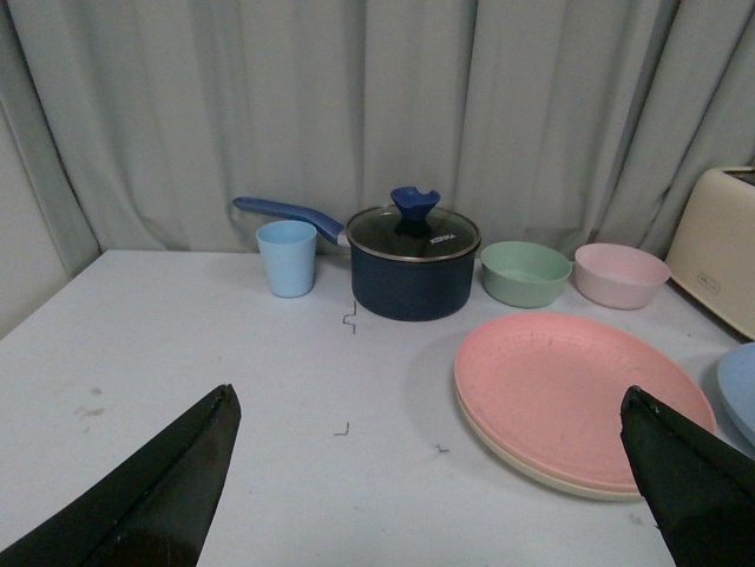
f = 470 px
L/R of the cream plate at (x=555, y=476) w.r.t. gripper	right
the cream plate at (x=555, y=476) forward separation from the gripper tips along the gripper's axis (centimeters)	15.9
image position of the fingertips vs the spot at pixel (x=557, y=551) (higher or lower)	higher
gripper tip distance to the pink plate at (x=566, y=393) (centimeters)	40.8
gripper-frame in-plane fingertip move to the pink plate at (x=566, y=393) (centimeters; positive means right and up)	17.7, -24.9
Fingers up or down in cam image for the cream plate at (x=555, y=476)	down
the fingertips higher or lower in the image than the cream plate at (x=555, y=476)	higher
